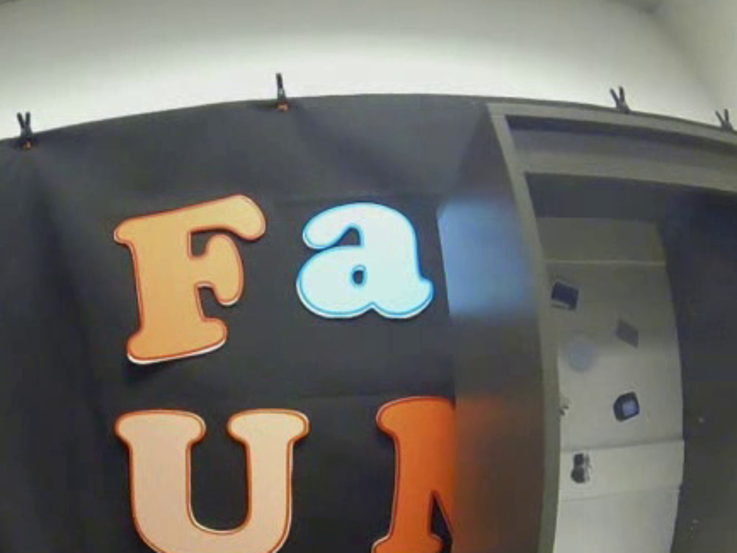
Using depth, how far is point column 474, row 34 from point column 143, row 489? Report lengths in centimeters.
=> 168 cm
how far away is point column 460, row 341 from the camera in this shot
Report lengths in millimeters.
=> 743 mm
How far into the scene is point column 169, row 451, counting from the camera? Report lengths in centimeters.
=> 84 cm
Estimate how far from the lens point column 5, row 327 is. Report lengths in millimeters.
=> 851 mm
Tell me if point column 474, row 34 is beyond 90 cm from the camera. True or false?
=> true
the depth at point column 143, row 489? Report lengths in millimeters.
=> 815 mm
